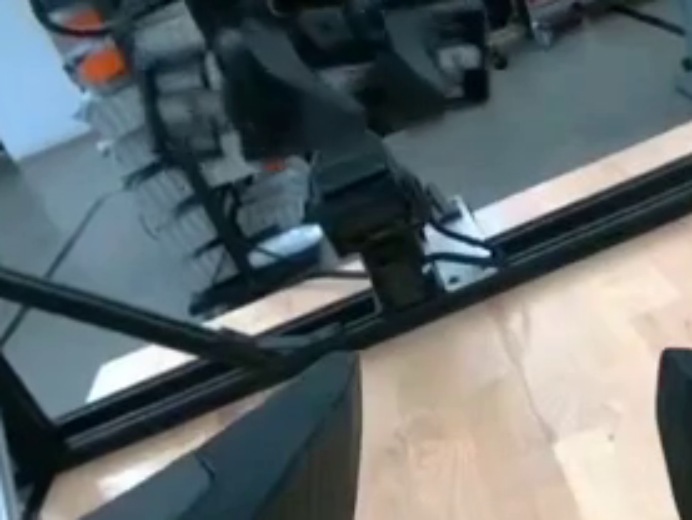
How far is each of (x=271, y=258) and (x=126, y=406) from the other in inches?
78.71

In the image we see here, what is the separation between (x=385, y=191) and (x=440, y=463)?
8.80 inches

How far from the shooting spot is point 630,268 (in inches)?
24.54

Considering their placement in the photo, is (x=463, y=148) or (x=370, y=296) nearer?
(x=370, y=296)

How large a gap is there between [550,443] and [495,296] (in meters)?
0.193

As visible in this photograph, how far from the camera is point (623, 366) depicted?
0.532 meters

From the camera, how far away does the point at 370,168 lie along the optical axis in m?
0.642

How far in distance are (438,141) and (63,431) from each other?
262.4 centimetres

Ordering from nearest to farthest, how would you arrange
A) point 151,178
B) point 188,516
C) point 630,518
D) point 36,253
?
point 188,516
point 630,518
point 151,178
point 36,253

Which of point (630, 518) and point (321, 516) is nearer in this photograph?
point (321, 516)

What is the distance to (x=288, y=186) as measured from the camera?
9.049 feet

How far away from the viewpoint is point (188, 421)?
0.716 metres

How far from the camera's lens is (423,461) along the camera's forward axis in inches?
21.34

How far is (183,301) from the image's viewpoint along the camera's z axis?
2769 mm

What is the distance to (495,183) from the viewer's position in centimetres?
264.6

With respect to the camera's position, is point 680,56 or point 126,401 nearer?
point 126,401

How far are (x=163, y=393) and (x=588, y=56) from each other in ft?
10.017

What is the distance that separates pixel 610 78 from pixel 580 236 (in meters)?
2.595

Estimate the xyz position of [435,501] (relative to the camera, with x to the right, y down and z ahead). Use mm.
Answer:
(58, 151, 504)

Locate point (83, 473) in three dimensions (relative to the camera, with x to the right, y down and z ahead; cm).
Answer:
(-22.2, 18.3, 71.9)

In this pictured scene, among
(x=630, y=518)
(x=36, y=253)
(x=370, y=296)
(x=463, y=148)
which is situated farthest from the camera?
(x=36, y=253)

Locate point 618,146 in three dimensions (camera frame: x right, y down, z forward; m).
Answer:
(0.882, -0.367, 2.514)

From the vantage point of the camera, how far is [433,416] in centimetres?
57.5
